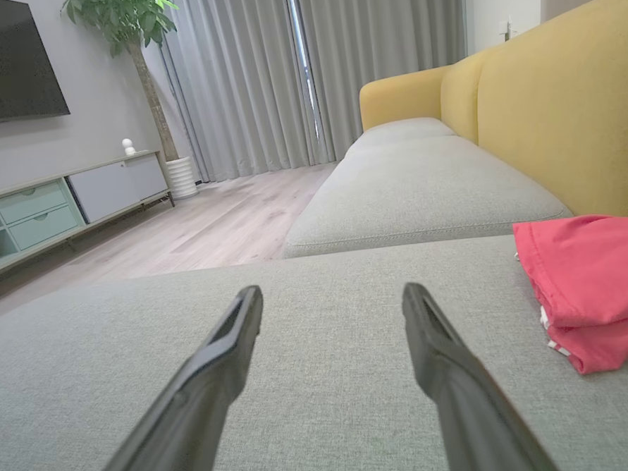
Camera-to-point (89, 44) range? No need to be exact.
about 115 in
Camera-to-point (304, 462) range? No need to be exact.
about 8 in
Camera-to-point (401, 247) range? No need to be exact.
about 19 in
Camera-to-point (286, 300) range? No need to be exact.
about 14 in
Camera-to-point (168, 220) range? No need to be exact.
about 106 in
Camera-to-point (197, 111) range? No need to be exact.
about 154 in
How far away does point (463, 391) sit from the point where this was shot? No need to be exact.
about 3 in
